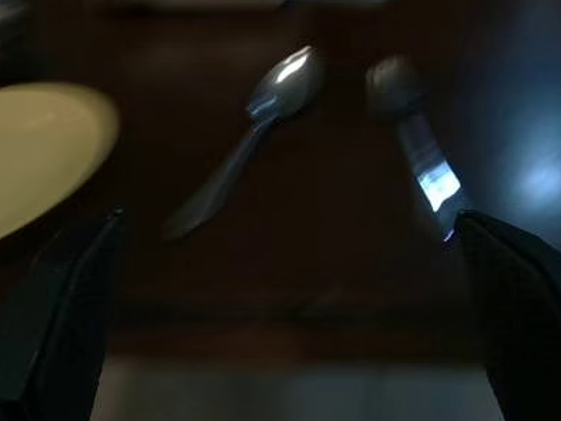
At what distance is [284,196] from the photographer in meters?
0.318

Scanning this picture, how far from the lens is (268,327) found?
0.280 meters

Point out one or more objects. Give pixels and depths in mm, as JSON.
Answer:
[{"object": "fork", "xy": [417, 147], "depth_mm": 337}, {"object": "spoon", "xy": [253, 135], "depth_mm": 369}]

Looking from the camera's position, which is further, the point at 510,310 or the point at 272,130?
the point at 272,130

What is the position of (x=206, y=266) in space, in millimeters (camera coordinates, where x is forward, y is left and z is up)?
(283, 37, -27)

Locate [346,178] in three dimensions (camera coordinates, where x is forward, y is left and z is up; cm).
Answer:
(32.4, -3.6, 1.9)

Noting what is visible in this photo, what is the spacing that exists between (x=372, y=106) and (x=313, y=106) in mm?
40

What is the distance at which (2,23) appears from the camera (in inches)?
17.90

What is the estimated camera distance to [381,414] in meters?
0.933

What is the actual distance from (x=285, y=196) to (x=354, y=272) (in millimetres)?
68

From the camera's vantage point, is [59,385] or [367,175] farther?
[367,175]

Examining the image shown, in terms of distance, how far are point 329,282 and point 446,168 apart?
4.03 inches

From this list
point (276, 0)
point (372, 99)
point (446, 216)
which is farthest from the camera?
point (276, 0)

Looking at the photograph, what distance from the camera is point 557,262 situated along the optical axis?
0.091 metres

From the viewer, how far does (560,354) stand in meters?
0.081

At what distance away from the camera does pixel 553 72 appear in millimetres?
385

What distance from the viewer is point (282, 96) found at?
0.395 metres
